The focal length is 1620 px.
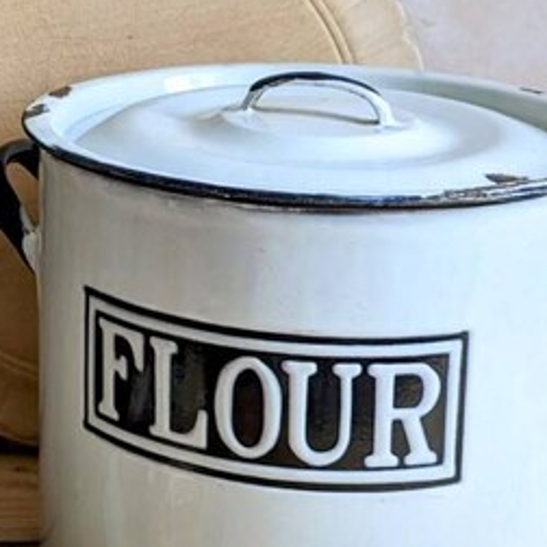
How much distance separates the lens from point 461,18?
0.90 meters

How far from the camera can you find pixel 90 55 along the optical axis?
2.81 ft

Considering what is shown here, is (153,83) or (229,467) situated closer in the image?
(229,467)

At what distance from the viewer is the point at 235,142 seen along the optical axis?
63cm

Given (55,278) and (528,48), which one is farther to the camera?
(528,48)

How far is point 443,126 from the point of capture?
2.23 ft

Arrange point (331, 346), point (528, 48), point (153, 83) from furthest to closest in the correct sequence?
point (528, 48)
point (153, 83)
point (331, 346)

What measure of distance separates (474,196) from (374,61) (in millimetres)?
299

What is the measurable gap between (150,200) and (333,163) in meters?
0.07

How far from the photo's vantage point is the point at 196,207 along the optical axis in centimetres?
59

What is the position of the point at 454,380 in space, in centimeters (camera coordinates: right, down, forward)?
(7, 4, 61)

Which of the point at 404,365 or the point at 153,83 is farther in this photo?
the point at 153,83

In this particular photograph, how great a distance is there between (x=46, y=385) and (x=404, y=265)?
0.59 feet

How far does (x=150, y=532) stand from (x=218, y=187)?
15 cm

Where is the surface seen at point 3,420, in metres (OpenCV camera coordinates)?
(-0.15, 0.08, 0.89)

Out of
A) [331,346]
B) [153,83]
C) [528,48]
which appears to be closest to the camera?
[331,346]

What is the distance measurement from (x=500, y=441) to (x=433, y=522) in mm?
40

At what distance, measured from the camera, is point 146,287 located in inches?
24.2

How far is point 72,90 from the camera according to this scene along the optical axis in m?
0.71

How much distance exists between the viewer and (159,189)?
1.95 ft

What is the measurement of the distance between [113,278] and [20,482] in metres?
0.27

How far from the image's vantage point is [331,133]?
639mm

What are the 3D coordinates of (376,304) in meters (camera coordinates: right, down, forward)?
(0.04, 0.01, 0.59)
